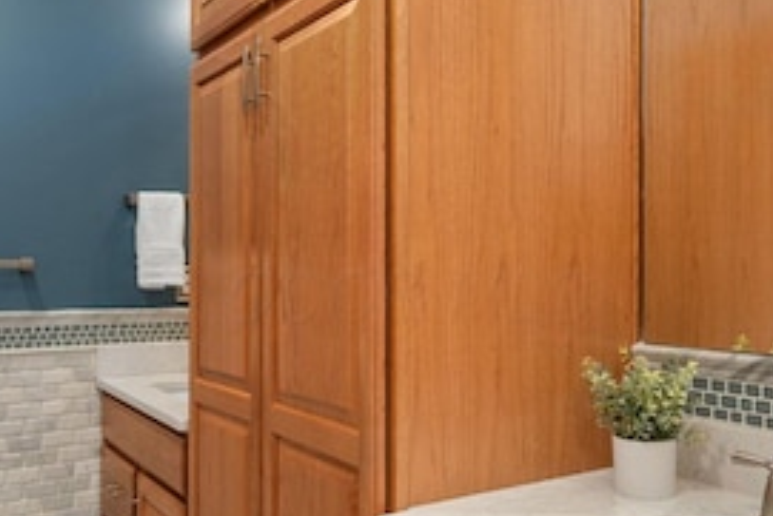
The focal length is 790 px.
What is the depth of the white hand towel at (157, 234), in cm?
282.0
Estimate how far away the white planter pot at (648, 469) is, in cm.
127.3
